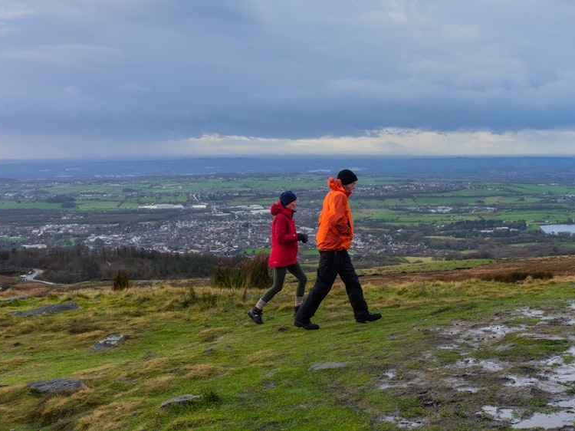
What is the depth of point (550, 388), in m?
4.836
